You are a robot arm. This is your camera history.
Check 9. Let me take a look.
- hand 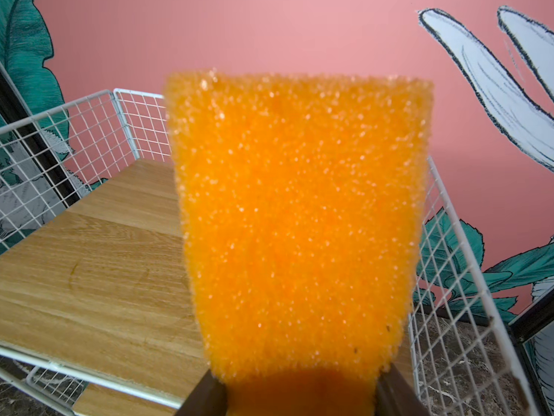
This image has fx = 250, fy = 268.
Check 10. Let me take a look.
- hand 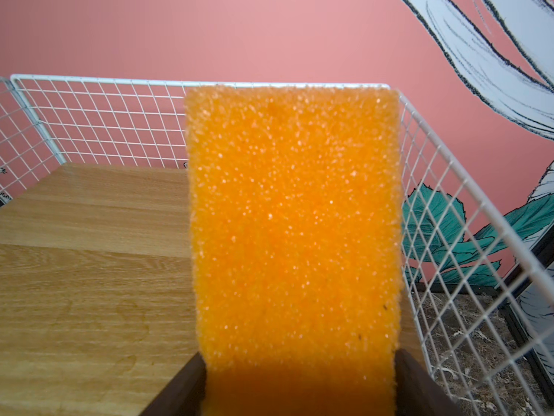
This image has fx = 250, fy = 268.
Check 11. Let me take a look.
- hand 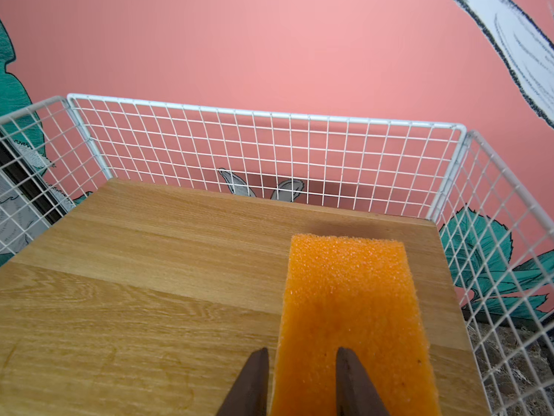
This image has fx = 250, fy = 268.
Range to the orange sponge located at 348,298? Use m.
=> 0.117
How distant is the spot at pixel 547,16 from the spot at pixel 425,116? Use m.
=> 0.144
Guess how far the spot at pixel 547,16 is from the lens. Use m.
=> 0.261
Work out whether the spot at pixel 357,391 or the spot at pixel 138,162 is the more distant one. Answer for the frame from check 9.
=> spot at pixel 138,162
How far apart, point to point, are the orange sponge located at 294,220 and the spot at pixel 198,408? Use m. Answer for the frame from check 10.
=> 0.058
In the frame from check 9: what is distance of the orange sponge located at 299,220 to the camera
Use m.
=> 0.060
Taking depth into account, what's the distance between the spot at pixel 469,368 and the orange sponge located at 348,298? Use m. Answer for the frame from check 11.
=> 0.067
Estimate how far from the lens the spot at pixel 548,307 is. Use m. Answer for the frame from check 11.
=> 0.492
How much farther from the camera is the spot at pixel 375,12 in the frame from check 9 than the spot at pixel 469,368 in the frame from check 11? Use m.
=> 0.235
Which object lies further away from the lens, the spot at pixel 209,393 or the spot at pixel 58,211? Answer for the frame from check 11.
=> spot at pixel 58,211
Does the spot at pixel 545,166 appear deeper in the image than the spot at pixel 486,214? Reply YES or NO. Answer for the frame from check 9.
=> NO
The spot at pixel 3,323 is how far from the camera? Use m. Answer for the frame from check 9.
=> 0.160
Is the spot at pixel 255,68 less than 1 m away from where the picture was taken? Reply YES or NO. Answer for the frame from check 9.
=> YES
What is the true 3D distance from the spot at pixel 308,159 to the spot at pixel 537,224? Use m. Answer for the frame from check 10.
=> 0.660
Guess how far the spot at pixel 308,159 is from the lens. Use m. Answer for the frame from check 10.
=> 0.066
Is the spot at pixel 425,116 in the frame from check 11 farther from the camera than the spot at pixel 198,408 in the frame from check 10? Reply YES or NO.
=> YES
